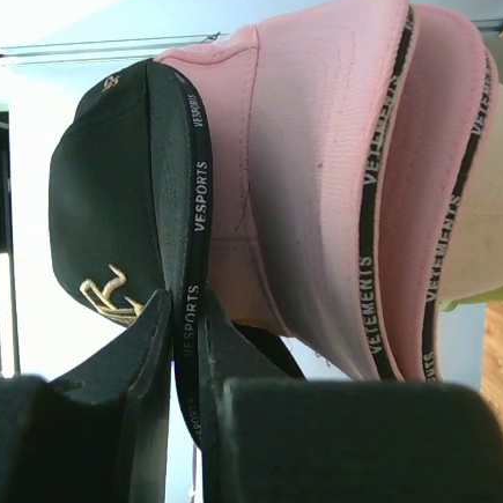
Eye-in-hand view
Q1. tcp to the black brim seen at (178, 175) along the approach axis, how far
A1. Approximately 2.8 centimetres

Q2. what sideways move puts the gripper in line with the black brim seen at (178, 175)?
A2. Left: 0.3 centimetres

